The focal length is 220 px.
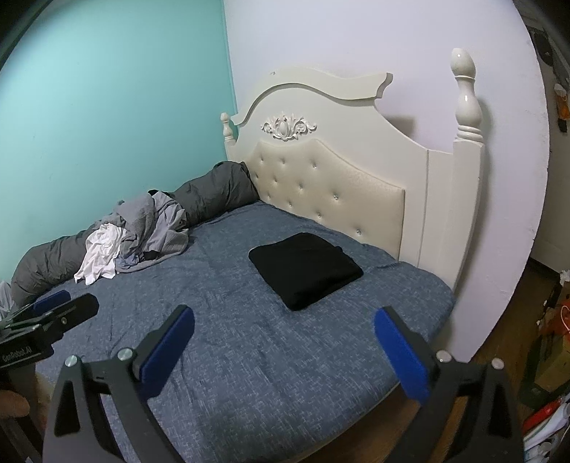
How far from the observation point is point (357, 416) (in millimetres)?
276

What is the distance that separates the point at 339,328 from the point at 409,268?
262mm

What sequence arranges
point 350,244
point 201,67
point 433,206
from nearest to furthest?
point 433,206 → point 350,244 → point 201,67

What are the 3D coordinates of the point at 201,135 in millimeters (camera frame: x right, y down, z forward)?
(-563, -659, 1342)

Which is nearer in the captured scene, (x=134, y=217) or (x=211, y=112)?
(x=134, y=217)

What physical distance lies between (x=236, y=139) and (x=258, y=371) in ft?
4.707

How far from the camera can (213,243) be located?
955 millimetres

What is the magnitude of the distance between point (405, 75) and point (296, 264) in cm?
63.6

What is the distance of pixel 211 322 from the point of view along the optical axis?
1.761 ft

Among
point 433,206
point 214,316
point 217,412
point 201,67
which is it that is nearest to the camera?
point 217,412

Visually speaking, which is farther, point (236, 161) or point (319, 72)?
point (236, 161)

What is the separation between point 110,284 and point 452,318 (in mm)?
1360

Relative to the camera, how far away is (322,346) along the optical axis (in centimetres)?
40.6

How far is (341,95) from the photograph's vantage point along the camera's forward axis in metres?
0.544

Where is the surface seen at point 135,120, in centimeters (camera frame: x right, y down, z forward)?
(-95.1, -73.4, 106.5)

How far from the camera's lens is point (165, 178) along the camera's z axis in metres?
1.301

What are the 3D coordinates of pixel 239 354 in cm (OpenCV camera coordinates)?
(-9.9, 26.7, 42.6)

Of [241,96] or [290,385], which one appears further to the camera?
[241,96]

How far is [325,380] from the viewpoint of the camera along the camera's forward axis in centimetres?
33.5

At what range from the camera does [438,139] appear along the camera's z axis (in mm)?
455

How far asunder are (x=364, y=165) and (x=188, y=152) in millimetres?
1192

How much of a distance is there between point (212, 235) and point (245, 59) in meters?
1.098

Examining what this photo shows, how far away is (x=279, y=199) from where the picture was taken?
1.077 m
